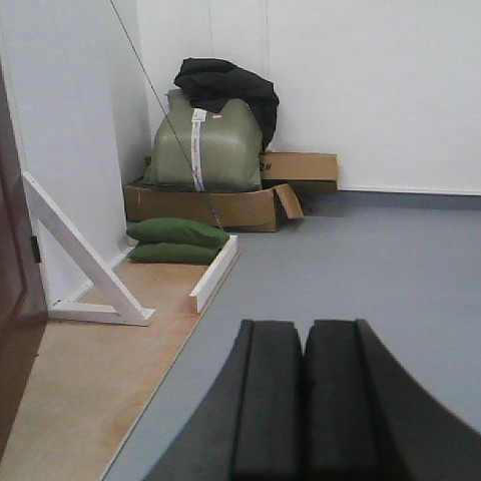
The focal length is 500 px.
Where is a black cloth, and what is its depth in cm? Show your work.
Location: (208, 80)
Edge pixels: (182, 64), (276, 120)
Size in pixels = sqrt((276 - 182)^2 + (120 - 64)^2) = 109 px
Actual size ≈ 60.5 cm
Depth = focal length * actual size / size in pixels = 500 * 60.5 / 109 = 277.5 cm
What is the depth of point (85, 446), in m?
1.269
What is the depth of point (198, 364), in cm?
160.7
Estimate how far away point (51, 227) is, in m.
1.712
